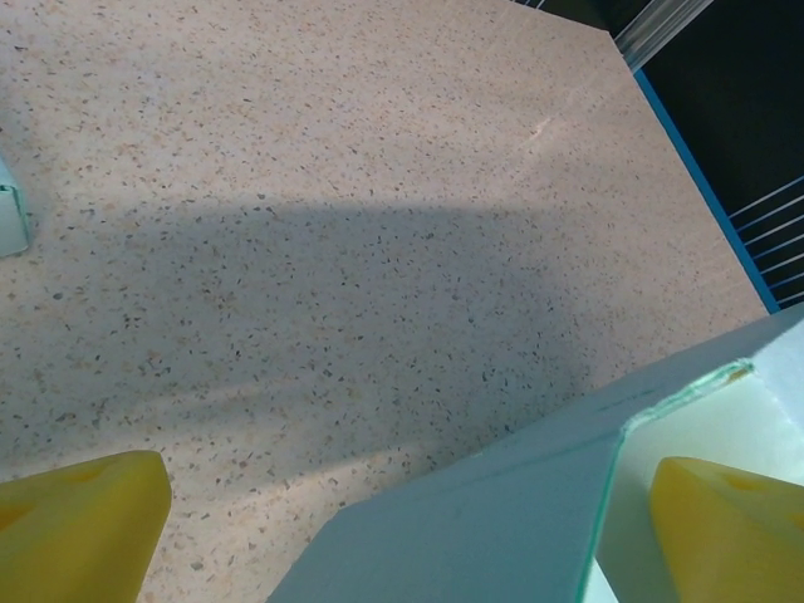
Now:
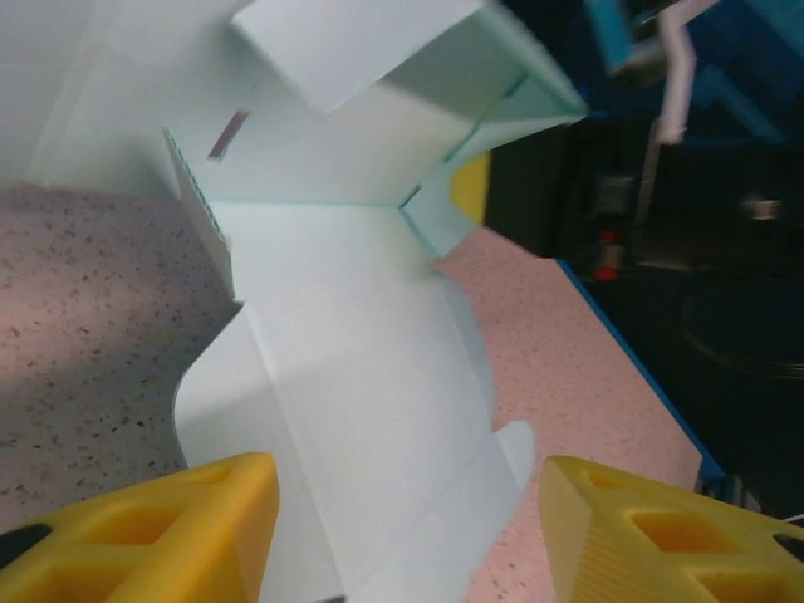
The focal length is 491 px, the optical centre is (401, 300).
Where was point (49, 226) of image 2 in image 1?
[313, 368]
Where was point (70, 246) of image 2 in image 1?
[327, 388]
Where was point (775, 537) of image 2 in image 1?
on the gripper
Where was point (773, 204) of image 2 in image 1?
out of view
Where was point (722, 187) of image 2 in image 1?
out of view
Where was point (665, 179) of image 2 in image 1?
out of view
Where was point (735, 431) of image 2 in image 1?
out of view
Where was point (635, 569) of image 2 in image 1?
on the gripper
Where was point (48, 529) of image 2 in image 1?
on the gripper
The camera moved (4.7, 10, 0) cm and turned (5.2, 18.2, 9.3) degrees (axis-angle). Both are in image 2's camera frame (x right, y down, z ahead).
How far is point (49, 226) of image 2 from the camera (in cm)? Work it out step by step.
In image 1: (313, 368)
Lens distortion: small
Corrected for the turn = (313, 368) rotated by (-5.2, -18.2, -9.3) degrees = (152, 454)
Parallax in y = 454 - 226 = 228 px
Pixels from centre = 454 - 300 = 154 px
Depth = (focal length * move down - pixels from centre * move ahead) / parallax = (491 * 10 - 154 * 0) / 228 = (4910 - 0) / 228 = 4910 / 228 = 21.5 cm
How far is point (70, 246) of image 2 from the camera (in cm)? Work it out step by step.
In image 1: (327, 388)
Lens distortion: small
Corrected for the turn = (327, 388) rotated by (-5.2, -18.2, -9.3) degrees = (172, 473)
Parallax in y = 473 - 246 = 227 px
Pixels from centre = 473 - 300 = 173 px
Depth = (focal length * move down - pixels from centre * move ahead) / parallax = (491 * 10 - 173 * 0) / 227 = (4910 - 0) / 227 = 4910 / 227 = 21.6 cm
